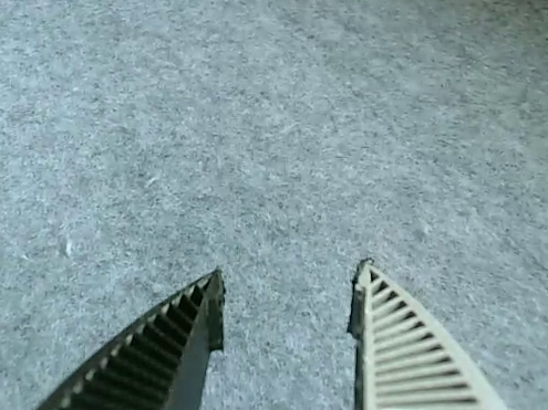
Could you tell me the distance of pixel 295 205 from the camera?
23.9 centimetres

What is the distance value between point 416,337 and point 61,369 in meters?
0.134

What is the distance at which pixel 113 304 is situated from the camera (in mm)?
198

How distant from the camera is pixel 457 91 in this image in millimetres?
304

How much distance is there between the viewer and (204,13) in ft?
1.079

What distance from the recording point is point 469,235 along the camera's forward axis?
0.238 meters

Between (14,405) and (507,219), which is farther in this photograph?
(507,219)

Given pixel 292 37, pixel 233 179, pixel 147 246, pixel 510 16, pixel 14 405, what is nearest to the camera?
pixel 14 405

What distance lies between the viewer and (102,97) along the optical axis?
0.271m

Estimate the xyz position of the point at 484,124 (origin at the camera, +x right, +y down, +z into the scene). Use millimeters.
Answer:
(118, -45, 288)

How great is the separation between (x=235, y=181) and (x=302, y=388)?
103mm

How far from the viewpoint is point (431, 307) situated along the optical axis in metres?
0.213

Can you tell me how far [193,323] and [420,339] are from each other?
5.0cm

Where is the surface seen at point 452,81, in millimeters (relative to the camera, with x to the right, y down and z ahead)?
(107, -75, 310)

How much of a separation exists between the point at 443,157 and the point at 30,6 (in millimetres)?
270

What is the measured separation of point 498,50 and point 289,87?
0.146m

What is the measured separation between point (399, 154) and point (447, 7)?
157 mm

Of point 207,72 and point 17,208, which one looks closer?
point 17,208

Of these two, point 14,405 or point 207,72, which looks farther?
point 207,72

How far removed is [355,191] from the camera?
248 millimetres

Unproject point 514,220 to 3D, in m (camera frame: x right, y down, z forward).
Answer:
(0.115, 0.007, 0.247)

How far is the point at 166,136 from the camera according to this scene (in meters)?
0.258

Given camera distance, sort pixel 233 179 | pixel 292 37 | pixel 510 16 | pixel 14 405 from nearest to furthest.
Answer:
pixel 14 405
pixel 233 179
pixel 292 37
pixel 510 16
